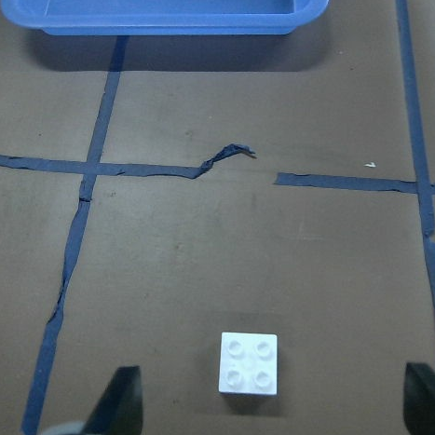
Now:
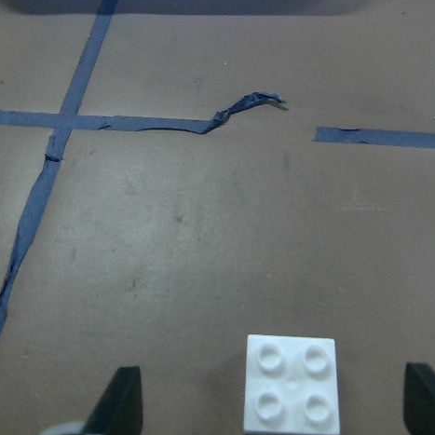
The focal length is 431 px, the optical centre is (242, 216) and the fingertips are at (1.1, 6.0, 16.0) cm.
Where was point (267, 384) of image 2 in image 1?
[233, 363]
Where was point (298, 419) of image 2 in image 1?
[251, 385]
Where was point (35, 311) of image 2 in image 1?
[82, 313]
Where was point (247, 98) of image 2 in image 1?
[226, 148]
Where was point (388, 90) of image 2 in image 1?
[333, 141]
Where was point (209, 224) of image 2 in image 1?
[198, 250]
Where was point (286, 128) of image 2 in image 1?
[254, 173]
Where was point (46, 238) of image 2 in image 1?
[85, 261]
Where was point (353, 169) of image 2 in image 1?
[302, 207]
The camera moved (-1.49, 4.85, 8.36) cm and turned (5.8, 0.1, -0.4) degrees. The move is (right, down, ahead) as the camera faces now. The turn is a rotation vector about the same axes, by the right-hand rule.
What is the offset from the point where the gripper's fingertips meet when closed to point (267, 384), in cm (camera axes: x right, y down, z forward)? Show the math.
In image 1: (233, 363)
Lens distortion: small
Corrected for the turn = (233, 363) rotated by (-5.8, -0.1, 0.4) degrees = (231, 414)
Parallax in x = 231 - 267 = -36 px
Pixels from centre = 231 - 242 = -11 px
Depth = (focal length * move right - pixels from centre * move ahead) / parallax = (431 * (-1.49) - (-11) * 8.36) / (-36) = (-642.19 - (-91.96)) / (-36) = -550.23 / (-36) = 15.3 cm
Right of the camera = (x - centre x) * depth / focal length = (267 - 242) * 15.3 / 431 = 0.9 cm
Down from the camera = (y - centre y) * depth / focal length = (384 - 216) * 15.3 / 431 = 6.0 cm
Offset = (right, down, depth) - fingertips = (0.9, 6.0, 15.3) - (1.1, 6.0, 16.0) = (-0.2, 0.0, -0.7) cm
Would closing now pinch that exact spot? yes
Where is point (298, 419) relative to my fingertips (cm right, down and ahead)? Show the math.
In image 1: (251, 385)
Lens distortion: small
Corrected for the turn = (251, 385) rotated by (-5.8, -0.1, 0.4) degrees = (249, 438)
Parallax in x = 249 - 298 = -49 px
Pixels from centre = 249 - 242 = 7 px
Depth = (focal length * move right - pixels from centre * move ahead) / parallax = (431 * (-1.49) - 7 * 8.36) / (-49) = (-642.19 - 58.52) / (-49) = -700.71 / (-49) = 14.3 cm
Right of the camera = (x - centre x) * depth / focal length = (298 - 242) * 14.3 / 431 = 1.9 cm
Down from the camera = (y - centre y) * depth / focal length = (419 - 216) * 14.3 / 431 = 6.7 cm
Offset = (right, down, depth) - fingertips = (1.9, 6.7, 14.3) - (1.1, 6.0, 16.0) = (0.8, 0.7, -1.7) cm
Would closing now pinch that exact spot? yes
